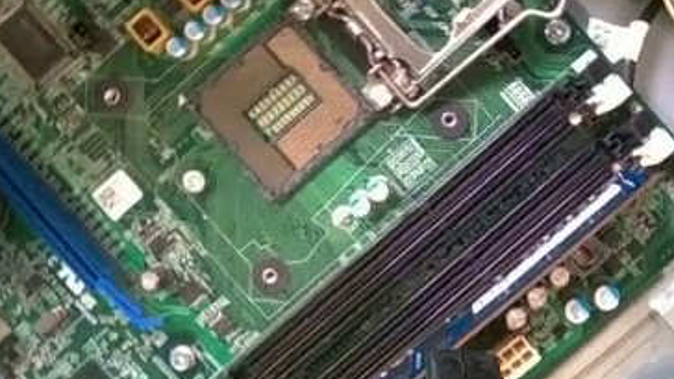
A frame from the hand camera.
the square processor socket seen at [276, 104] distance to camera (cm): 22.7
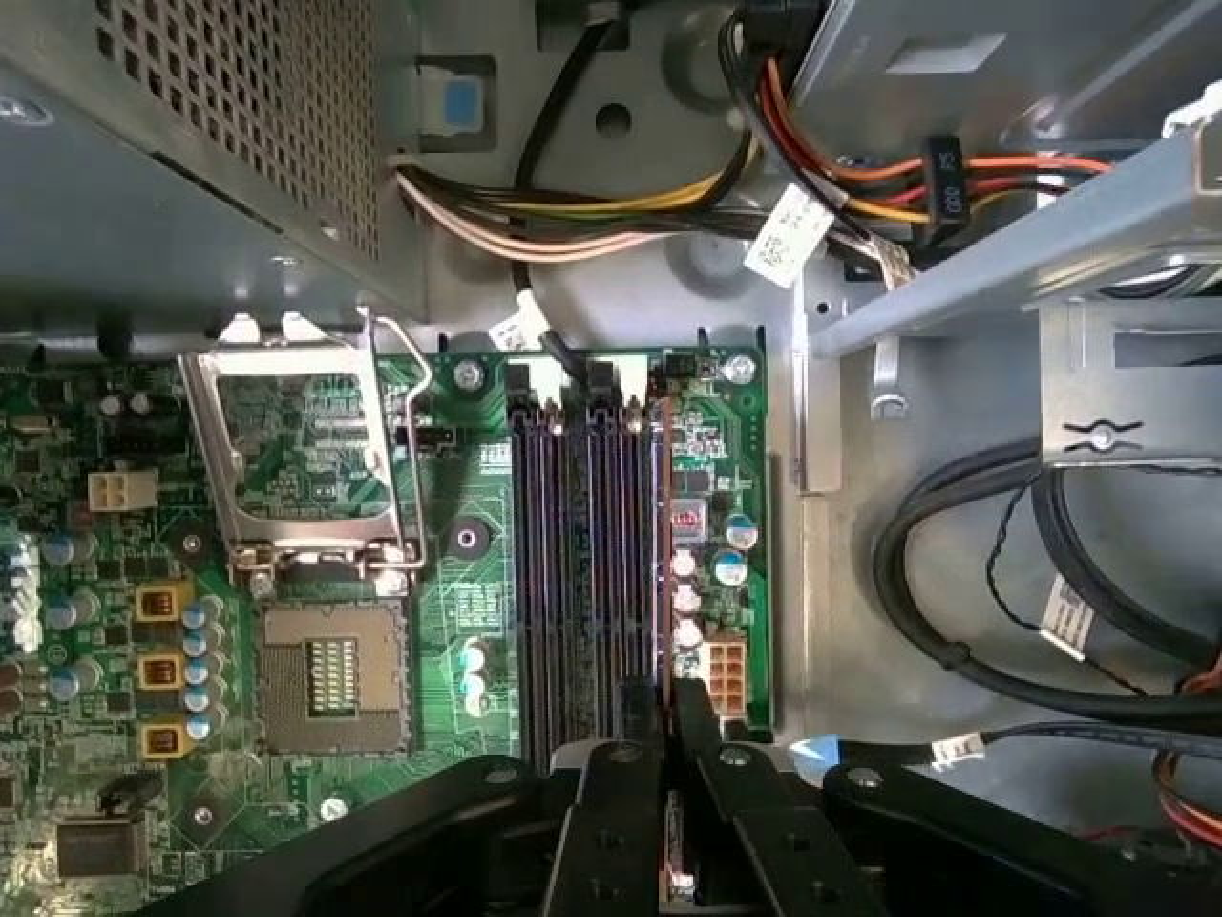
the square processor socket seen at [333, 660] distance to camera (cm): 20.2
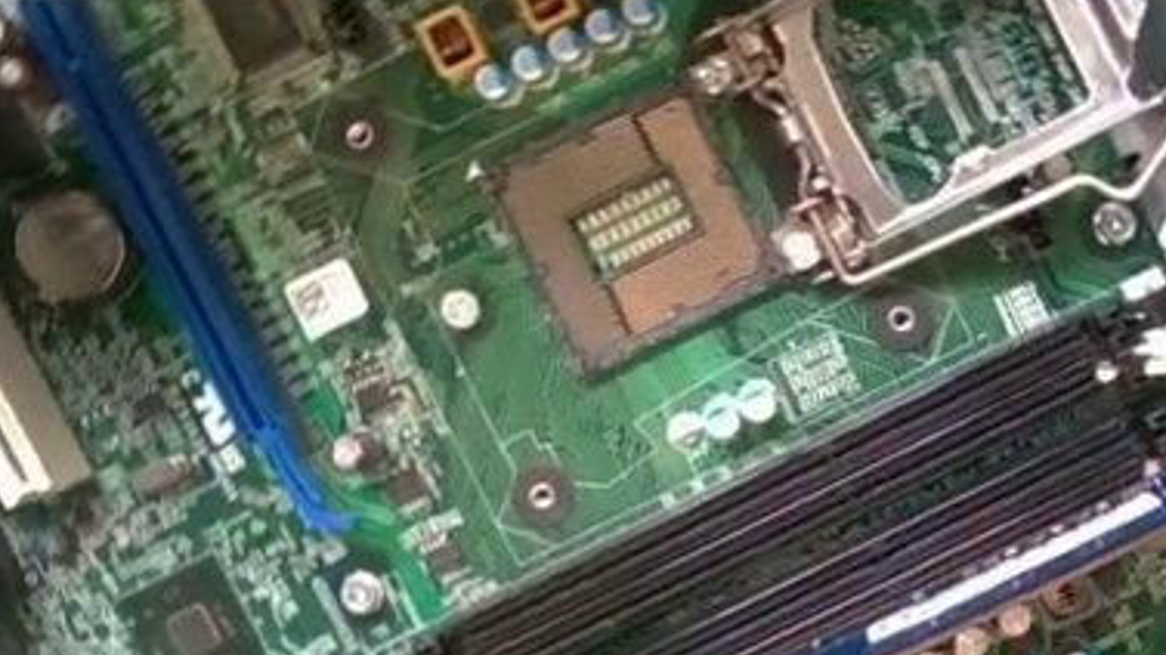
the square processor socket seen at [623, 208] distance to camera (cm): 22.5
